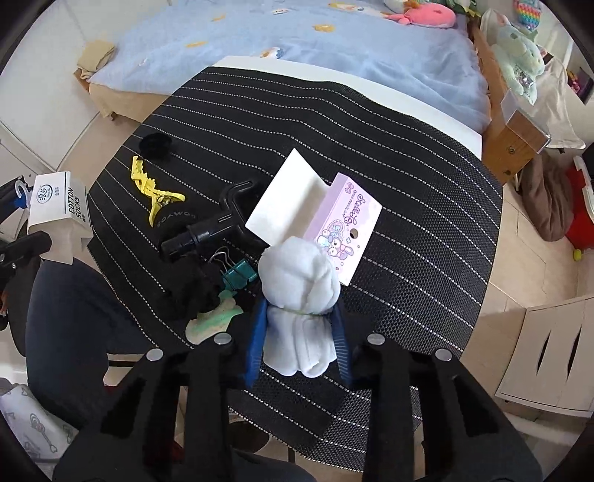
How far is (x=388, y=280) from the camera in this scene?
14.0 centimetres

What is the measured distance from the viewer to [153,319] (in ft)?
0.478

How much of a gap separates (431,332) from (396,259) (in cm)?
5.9

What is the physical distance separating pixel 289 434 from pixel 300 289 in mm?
108

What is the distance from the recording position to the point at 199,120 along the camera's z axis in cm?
21.2

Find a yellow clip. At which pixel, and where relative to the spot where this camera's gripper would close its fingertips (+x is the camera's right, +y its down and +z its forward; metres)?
[152, 189], offset (-0.130, -0.082, 0.042)

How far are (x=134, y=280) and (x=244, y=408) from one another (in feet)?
0.446

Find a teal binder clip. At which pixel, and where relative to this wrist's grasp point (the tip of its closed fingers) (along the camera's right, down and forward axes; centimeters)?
(239,276), offset (-3.8, -1.3, 1.4)

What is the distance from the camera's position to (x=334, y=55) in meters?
0.304

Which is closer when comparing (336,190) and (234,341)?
(234,341)

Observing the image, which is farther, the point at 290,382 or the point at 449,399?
the point at 290,382

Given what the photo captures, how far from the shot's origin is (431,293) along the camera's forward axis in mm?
135

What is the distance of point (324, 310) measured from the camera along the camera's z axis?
10.6 cm

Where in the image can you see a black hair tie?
[154,145]

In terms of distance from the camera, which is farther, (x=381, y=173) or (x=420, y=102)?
(x=420, y=102)

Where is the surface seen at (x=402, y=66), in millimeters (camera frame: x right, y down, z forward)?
(189, -311, 287)

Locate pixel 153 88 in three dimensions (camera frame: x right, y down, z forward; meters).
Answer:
(-0.423, -0.448, 0.462)

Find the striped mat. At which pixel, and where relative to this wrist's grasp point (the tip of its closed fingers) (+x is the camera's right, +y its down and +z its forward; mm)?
(426, 237), offset (93, -39, 18)

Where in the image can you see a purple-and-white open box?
(316, 211)

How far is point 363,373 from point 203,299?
3.38 inches

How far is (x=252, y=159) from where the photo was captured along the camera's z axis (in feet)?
0.593

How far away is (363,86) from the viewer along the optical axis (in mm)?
209
